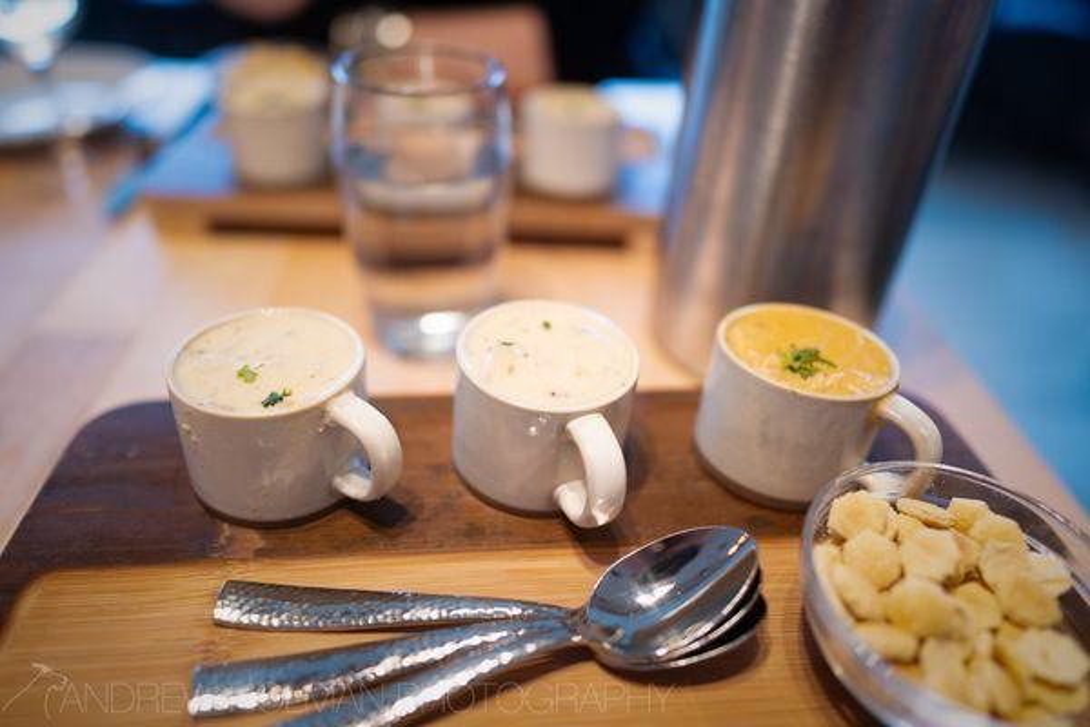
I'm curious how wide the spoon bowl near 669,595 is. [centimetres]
3.5
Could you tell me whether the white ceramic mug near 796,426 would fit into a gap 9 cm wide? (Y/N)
Y.
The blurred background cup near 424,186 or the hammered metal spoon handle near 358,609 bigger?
blurred background cup
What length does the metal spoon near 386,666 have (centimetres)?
15.7
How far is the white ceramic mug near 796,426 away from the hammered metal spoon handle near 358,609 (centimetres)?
15.1
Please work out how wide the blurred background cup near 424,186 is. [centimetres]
7.1
